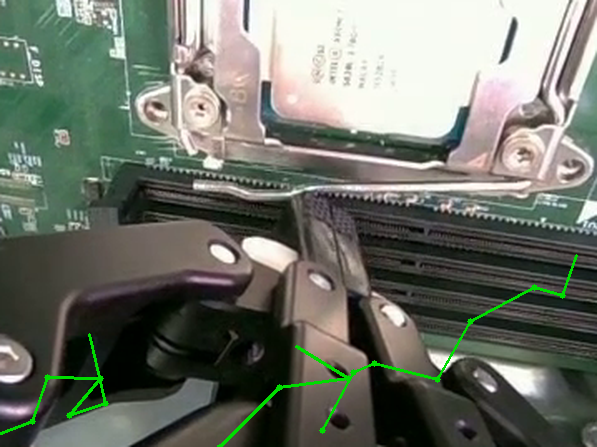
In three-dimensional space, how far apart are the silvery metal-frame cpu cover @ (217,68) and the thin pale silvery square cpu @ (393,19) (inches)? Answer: approximately 1.5 in
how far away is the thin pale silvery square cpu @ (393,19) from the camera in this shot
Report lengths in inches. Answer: approximately 5.0 in
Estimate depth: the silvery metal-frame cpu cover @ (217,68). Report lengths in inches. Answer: approximately 5.5 in
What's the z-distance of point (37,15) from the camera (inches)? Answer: approximately 5.7 in
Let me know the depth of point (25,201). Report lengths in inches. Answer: approximately 7.0 in
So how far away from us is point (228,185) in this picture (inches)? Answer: approximately 6.4 in
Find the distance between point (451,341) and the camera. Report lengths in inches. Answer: approximately 7.2 in
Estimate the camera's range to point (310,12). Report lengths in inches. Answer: approximately 5.1 in
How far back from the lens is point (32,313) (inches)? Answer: approximately 3.1 in
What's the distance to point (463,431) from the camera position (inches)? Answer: approximately 3.8 in
